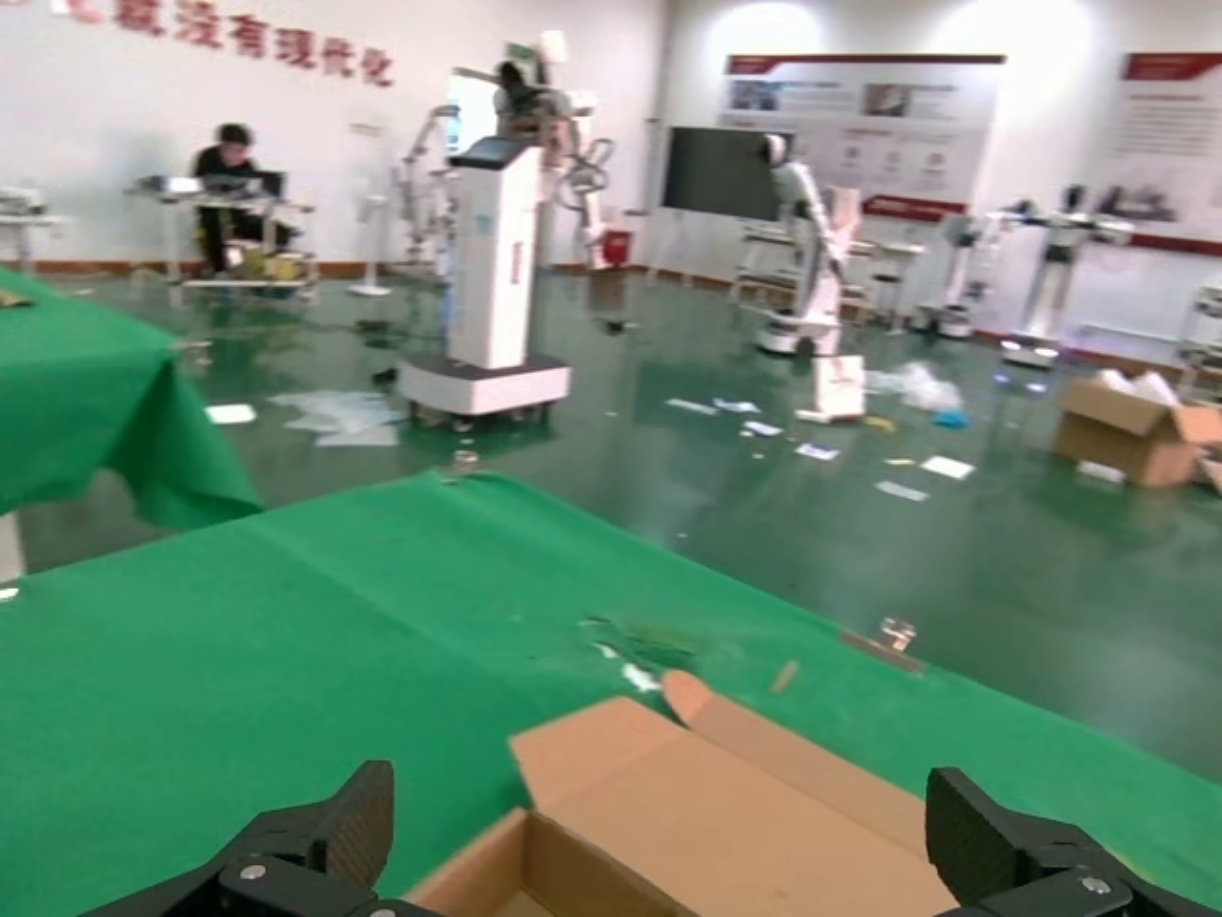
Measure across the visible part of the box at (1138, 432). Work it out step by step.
Real size ≈ 37.4 cm
Endpoints: (1128, 479), (1145, 401)
Size in pixels = √((1145 - 1128)² + (479 - 401)²) = 80 px
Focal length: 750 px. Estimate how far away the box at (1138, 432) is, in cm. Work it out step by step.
Depth = focal length × real size / size in pixels = 750 × 37.4 / 80 = 350.6 cm
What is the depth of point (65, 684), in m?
0.490
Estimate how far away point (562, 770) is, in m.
0.421
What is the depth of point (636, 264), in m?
7.207
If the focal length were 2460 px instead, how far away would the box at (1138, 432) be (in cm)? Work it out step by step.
Depth = focal length × real size / size in pixels = 2460 × 37.4 / 80 = 1150.0 cm
